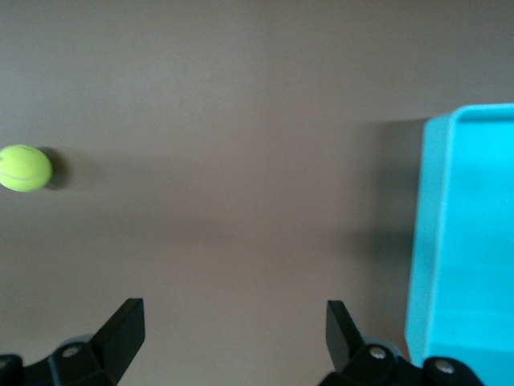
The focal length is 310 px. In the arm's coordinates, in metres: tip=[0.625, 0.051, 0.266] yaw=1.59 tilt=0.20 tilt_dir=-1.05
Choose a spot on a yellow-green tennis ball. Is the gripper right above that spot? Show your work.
Yellow-green tennis ball: pixel (26, 168)
Spot straight below the gripper: (284, 195)
Gap right in the picture ≈ -0.349 m
Gap up in the picture ≈ 0.042 m
Picture right, in the arm's axes = (cos(yaw), sin(yaw)) = (cos(1.59), sin(1.59)) = (-0.019, 1.000)
Picture up, in the arm's axes = (-sin(yaw), cos(yaw)) = (-1.000, -0.019)
Move = gap right * picture right + gap up * picture up = -0.349 * (-0.019, 1.000) + 0.042 * (-1.000, -0.019) = (-0.035, -0.350) m
Target = tip + move = (0.625, 0.051) + (-0.035, -0.350) = (0.590, -0.299) m
Length of the move = sqrt((-0.035)^2 + (-0.350)^2) = 0.352 m
Lined up (within 0.02 m)? 0.352 >= 0.02, so no
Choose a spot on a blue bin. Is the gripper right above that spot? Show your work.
Blue bin: pixel (461, 293)
Spot straight below the gripper: (284, 195)
Gap right in the picture ≈ 0.244 m
Gap up in the picture ≈ -0.131 m
Picture right, in the arm's axes = (cos(yaw), sin(yaw)) = (cos(1.59), sin(1.59)) = (-0.019, 1.000)
Picture up, in the arm's axes = (-sin(yaw), cos(yaw)) = (-1.000, -0.019)
Move = gap right * picture right + gap up * picture up = 0.244 * (-0.019, 1.000) + (-0.131) * (-1.000, -0.019) = (0.126, 0.246) m
Target = tip + move = (0.625, 0.051) + (0.126, 0.246) = (0.751, 0.297) m
Length of the move = sqrt(0.126^2 + 0.246^2) = 0.276 m
Lined up (within 0.02 m)? 0.276 >= 0.02, so no
